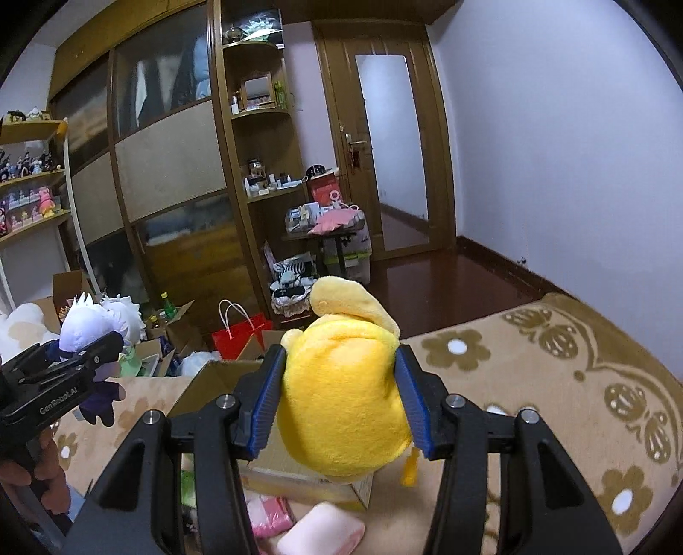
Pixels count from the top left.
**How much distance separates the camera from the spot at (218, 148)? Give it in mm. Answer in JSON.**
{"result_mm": 1043}

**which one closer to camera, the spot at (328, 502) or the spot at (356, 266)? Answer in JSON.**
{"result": "spot at (328, 502)"}

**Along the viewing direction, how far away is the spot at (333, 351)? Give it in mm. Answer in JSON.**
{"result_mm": 106}

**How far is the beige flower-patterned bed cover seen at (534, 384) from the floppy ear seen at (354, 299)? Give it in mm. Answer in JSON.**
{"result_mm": 362}

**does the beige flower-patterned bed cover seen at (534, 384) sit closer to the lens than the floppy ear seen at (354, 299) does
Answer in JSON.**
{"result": false}

